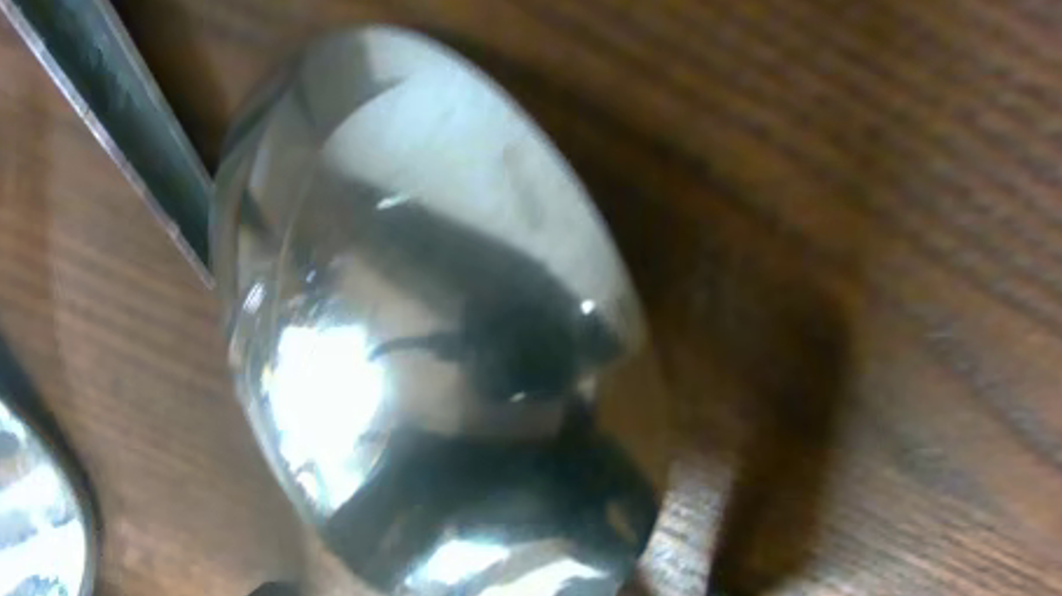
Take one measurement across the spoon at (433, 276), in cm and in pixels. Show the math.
Real size ≈ 4.1 cm
Edges: (240, 394), (582, 187)
Size in the image = √((582 - 240)² + (394 - 187)²) = 400 px
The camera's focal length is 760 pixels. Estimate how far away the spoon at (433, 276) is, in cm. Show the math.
Distance from the camera = focal length · real size / size in the image = 760 · 4.1 / 400 = 7.8 cm
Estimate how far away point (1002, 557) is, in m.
0.09
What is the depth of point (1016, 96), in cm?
7.7
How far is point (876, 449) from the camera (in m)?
0.09
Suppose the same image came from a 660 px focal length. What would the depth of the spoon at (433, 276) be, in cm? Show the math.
Distance from the camera = focal length · real size / size in the image = 660 · 4.1 / 400 = 6.8 cm
